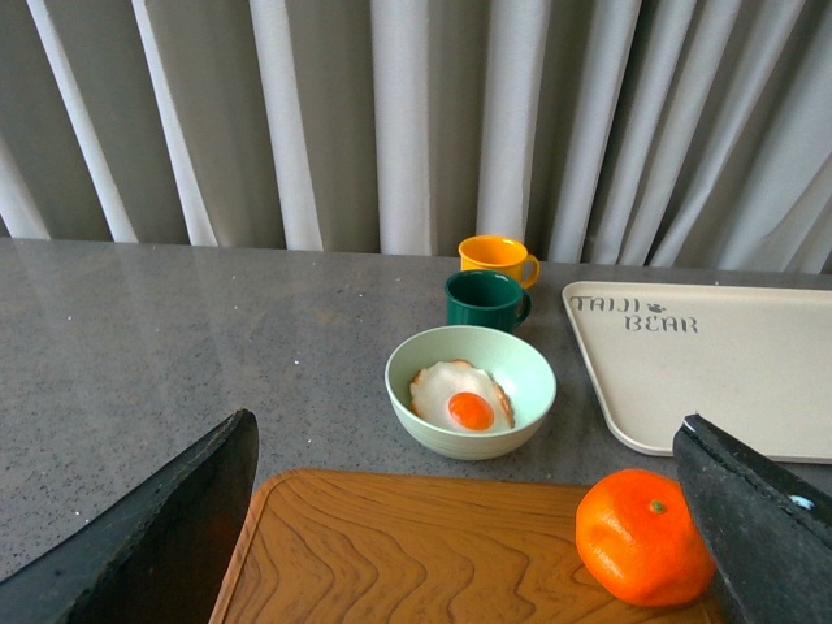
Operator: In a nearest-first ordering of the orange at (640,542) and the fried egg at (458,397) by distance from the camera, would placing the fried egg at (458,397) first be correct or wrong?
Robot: wrong
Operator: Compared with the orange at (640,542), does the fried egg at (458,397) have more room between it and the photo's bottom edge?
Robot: yes
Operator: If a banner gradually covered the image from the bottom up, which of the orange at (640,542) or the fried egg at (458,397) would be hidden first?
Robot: the orange
